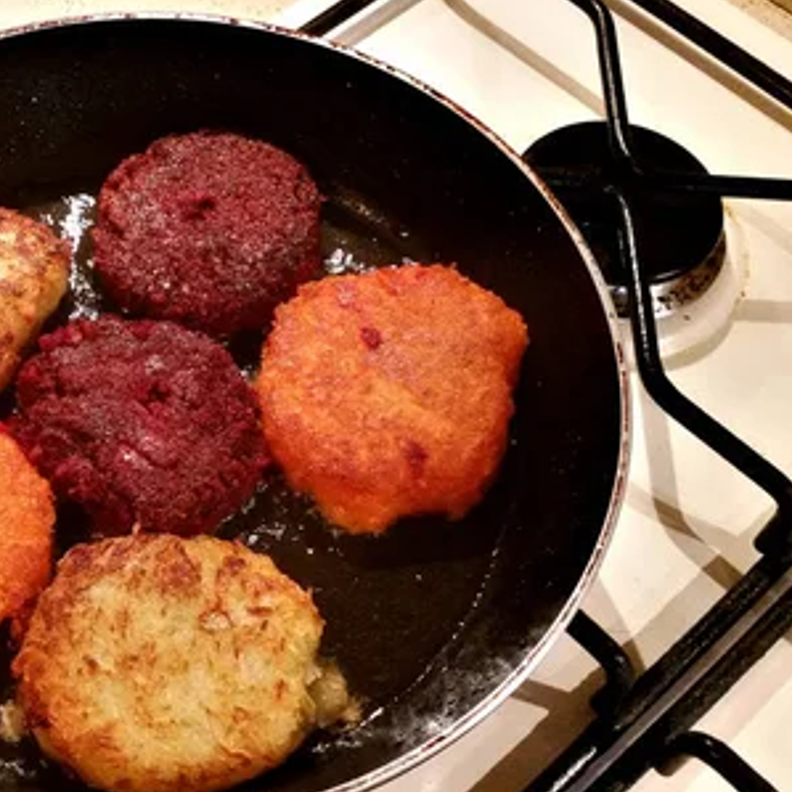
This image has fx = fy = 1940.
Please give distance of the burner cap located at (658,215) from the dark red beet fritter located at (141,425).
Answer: Approx. 189mm
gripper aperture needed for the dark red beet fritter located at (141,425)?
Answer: Approx. 78mm
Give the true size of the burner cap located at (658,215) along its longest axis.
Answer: Approx. 70mm
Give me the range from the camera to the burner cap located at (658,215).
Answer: Approx. 632mm
